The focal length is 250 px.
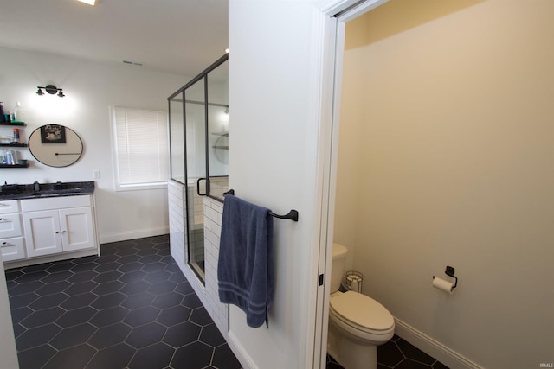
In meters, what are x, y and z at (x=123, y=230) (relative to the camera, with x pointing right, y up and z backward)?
(-2.35, -0.70, -3.86)

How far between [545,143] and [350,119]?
1117mm

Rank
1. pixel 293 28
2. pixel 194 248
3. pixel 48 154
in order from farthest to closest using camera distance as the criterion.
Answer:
pixel 48 154, pixel 194 248, pixel 293 28

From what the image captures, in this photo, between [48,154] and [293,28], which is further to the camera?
[48,154]

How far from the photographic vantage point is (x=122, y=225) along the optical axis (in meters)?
3.84

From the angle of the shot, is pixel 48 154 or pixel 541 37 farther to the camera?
pixel 48 154

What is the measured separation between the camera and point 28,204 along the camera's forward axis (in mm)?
2885

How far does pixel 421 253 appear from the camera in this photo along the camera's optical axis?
1809 mm

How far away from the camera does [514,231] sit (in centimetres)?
139

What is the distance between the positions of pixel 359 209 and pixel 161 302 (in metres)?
2.02

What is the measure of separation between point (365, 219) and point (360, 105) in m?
0.95

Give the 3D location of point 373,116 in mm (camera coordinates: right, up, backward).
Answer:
(771, 546, -2016)

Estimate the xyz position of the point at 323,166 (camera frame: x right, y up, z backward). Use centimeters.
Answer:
(18, 7, -100)

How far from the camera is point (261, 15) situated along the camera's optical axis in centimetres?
126

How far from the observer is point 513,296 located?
141 cm

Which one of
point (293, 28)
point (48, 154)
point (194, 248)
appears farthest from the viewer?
point (48, 154)

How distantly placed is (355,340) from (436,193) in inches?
42.9

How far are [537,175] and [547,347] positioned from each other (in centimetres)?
90

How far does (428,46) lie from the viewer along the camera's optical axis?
5.49ft

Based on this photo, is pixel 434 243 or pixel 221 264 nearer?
pixel 221 264

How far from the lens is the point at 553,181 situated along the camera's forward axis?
4.12 feet

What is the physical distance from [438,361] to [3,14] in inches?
173

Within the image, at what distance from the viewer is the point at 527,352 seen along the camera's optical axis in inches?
54.2
